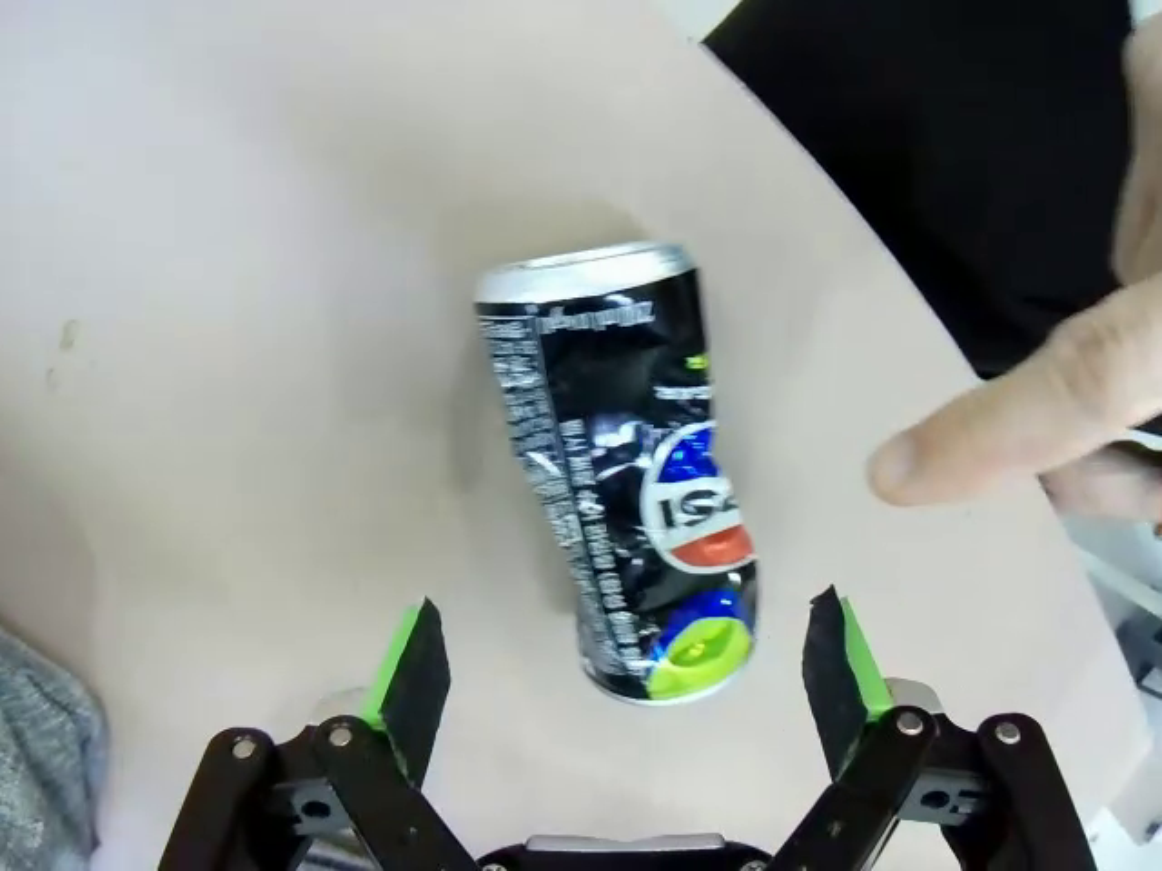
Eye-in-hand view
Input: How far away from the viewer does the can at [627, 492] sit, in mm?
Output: About 143 mm.
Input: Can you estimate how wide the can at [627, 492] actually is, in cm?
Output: About 4.1 cm.
